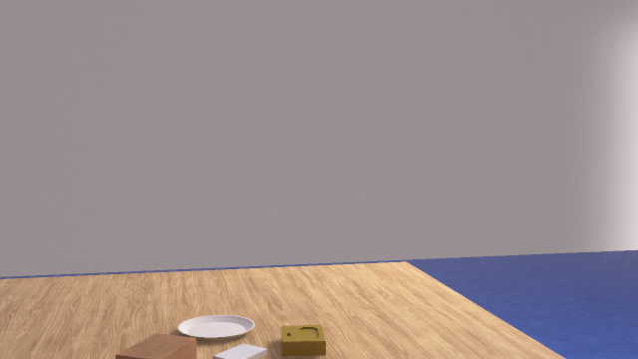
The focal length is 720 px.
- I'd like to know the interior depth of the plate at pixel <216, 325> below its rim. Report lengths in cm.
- Approximately 0.8 cm.
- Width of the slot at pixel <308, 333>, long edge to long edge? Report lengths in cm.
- Approximately 3.1 cm.
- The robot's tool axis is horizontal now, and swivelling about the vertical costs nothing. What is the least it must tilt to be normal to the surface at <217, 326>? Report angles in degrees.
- Approximately 89°.
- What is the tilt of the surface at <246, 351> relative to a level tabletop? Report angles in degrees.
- Approximately 1°.
